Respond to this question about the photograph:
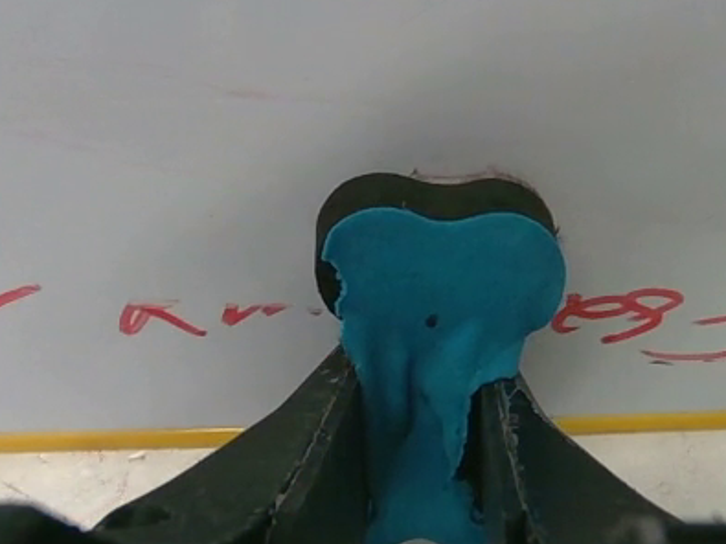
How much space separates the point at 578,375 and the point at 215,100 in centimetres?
9.5

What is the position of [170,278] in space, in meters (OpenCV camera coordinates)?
(-0.034, 0.001, 0.145)

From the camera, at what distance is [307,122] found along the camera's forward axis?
0.121 m

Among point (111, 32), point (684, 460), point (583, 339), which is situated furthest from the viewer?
point (684, 460)

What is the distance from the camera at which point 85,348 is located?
0.159 meters

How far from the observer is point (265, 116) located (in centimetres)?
12.1

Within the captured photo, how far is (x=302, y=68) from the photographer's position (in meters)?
0.116

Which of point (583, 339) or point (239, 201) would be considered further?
point (583, 339)

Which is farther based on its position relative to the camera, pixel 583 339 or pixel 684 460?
pixel 684 460

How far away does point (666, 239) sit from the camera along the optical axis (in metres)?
0.138

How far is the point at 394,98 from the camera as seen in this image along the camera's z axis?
0.118 meters

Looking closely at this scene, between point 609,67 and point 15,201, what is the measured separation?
0.095m

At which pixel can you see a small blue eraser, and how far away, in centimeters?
(442,294), 11.8 centimeters

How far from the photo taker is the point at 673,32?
4.34 inches

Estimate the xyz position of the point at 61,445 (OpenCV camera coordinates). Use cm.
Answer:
(-6.6, 3.8, 18.3)

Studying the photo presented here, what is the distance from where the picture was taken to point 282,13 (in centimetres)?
11.0

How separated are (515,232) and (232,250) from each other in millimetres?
52

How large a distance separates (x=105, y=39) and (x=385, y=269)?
50mm
